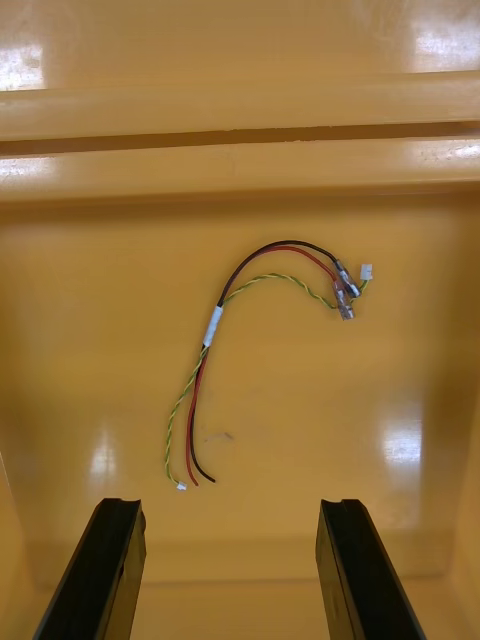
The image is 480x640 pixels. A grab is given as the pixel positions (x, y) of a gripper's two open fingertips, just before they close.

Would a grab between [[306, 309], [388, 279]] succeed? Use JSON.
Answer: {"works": true}

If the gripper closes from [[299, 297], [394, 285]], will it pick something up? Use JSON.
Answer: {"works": true}

